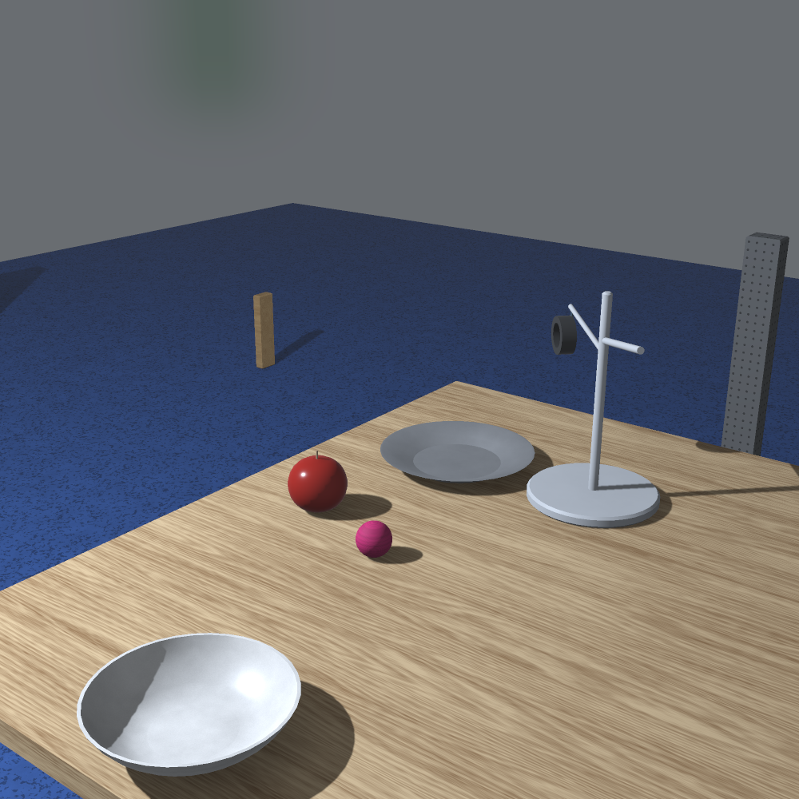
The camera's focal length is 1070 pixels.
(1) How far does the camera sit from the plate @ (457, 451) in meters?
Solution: 1.42 m
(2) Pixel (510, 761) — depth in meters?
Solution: 0.85 m
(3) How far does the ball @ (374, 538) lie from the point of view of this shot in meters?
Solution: 1.13 m
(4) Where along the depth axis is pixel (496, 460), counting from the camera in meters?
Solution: 1.39 m
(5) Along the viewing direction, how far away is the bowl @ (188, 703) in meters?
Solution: 0.91 m
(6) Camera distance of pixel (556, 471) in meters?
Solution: 1.34 m
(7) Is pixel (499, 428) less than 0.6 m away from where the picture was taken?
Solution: no
